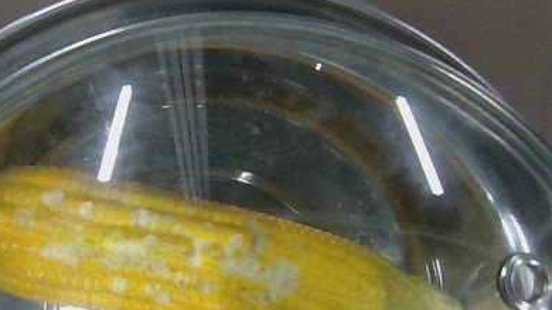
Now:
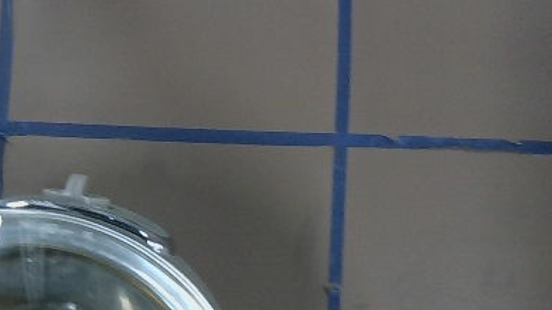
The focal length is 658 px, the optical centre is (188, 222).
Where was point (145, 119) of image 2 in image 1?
out of view
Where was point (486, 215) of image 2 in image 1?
out of view
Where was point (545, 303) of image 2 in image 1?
out of view
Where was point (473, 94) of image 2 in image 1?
out of view
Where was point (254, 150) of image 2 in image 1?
out of view
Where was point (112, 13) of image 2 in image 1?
out of view
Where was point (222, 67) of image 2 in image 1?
out of view
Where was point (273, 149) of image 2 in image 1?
out of view
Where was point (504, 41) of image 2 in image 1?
out of view
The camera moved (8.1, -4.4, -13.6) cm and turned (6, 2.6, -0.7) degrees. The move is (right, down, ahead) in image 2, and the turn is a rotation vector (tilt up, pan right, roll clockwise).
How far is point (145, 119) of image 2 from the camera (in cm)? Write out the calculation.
In image 1: out of view, so can't triangulate
Depth by eye ≈ 46.6 cm
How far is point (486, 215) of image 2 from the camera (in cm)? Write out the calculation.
In image 1: out of view, so can't triangulate
Depth by eye ≈ 47.3 cm
